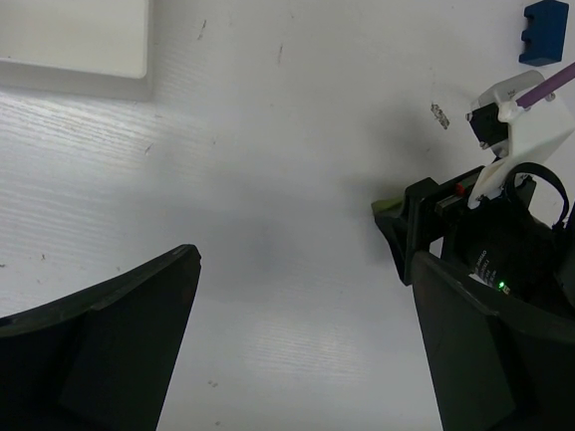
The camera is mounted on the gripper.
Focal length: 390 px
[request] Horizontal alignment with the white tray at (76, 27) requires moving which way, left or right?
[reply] Left.
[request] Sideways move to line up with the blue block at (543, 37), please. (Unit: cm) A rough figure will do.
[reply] 24 cm to the right.
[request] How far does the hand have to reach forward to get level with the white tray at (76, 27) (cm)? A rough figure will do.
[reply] 19 cm.
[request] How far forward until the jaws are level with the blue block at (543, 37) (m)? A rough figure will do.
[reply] 0.32 m.
